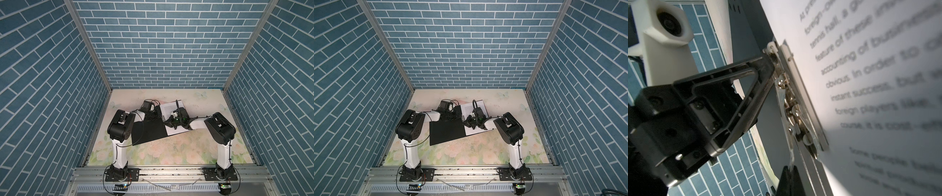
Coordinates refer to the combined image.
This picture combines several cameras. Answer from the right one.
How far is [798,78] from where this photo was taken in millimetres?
82

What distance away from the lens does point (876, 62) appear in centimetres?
4.1

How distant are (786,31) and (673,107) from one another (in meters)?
0.094

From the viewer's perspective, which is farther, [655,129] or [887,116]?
[655,129]

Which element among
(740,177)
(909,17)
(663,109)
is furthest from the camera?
(740,177)

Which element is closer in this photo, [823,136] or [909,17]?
[909,17]

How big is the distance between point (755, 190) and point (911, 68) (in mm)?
837

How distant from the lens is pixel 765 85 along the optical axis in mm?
95

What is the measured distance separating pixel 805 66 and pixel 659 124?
101 millimetres

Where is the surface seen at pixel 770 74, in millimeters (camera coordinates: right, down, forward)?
(-11, -16, 91)

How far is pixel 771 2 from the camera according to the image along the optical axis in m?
0.078

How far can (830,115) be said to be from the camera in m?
0.068

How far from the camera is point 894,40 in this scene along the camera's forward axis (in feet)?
0.118

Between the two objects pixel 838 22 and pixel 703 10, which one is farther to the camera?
pixel 703 10

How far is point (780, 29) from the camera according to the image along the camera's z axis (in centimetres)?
8.0

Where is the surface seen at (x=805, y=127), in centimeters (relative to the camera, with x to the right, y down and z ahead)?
(1.6, 2.2, 9.4)

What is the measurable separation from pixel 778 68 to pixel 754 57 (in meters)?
0.021

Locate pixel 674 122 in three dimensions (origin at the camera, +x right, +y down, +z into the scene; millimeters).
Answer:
(-80, 17, 89)

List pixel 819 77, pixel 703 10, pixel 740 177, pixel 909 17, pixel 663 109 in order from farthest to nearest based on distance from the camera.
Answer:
pixel 740 177, pixel 703 10, pixel 663 109, pixel 819 77, pixel 909 17

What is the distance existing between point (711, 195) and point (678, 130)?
27.24 inches

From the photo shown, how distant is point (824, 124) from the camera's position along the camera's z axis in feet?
0.248

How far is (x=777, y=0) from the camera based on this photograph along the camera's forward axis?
0.073 meters

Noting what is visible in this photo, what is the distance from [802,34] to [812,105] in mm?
40
